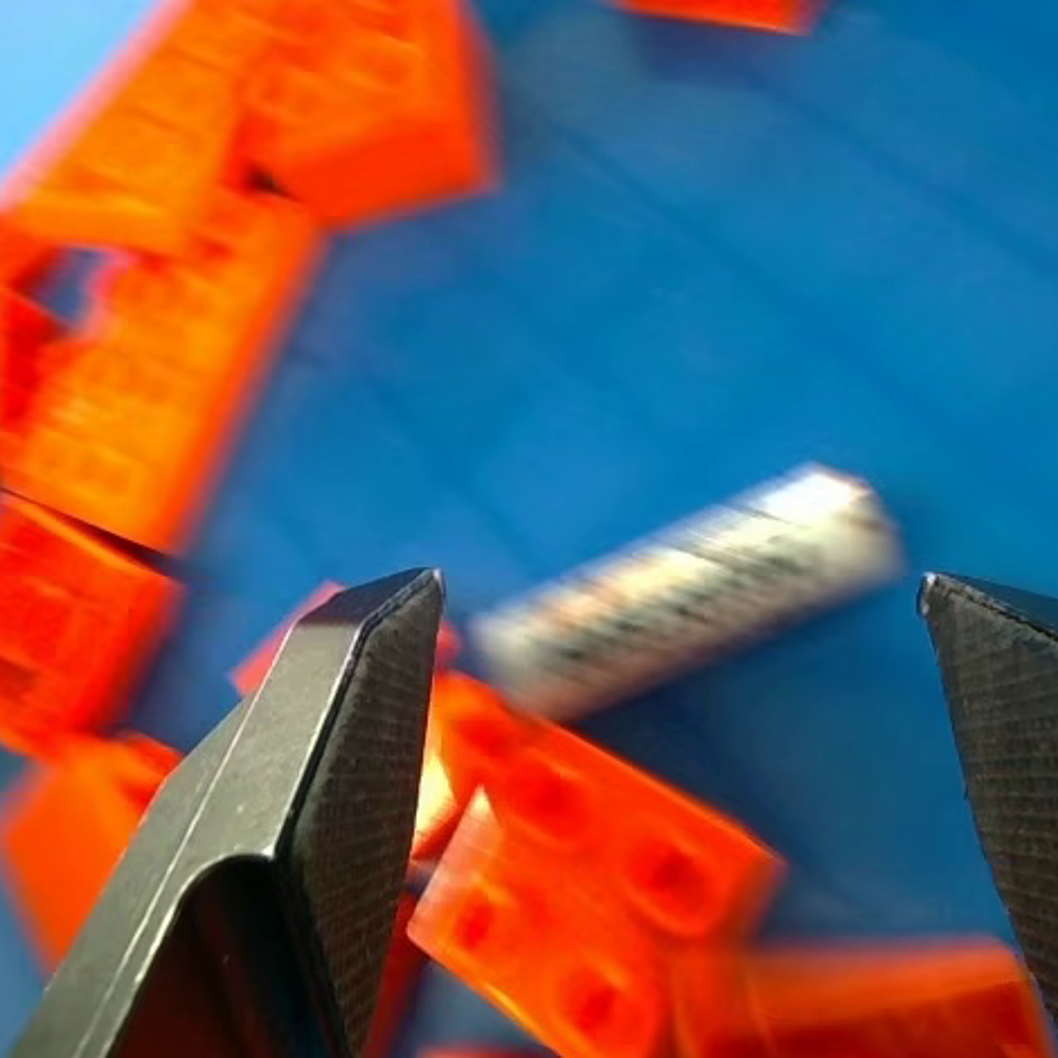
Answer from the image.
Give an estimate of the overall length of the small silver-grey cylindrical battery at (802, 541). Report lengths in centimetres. roughly 5.8 cm
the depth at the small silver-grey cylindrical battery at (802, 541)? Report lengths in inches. roughly 4.5 in
